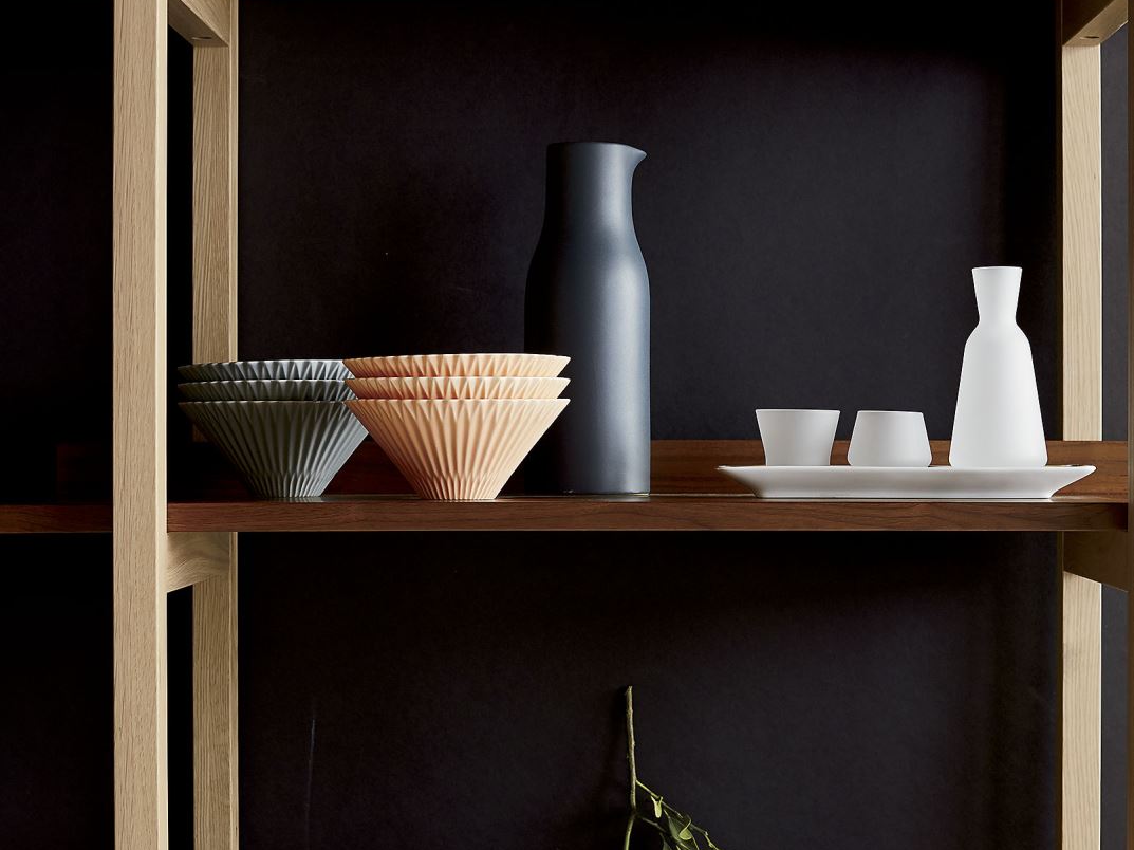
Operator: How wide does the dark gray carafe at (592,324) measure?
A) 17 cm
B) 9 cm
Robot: B) 9 cm
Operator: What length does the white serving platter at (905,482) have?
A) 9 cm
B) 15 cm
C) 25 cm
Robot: C) 25 cm
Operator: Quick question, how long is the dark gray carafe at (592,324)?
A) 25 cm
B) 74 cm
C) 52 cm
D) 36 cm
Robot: A) 25 cm
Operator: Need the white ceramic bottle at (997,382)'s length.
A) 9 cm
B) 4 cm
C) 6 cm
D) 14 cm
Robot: D) 14 cm
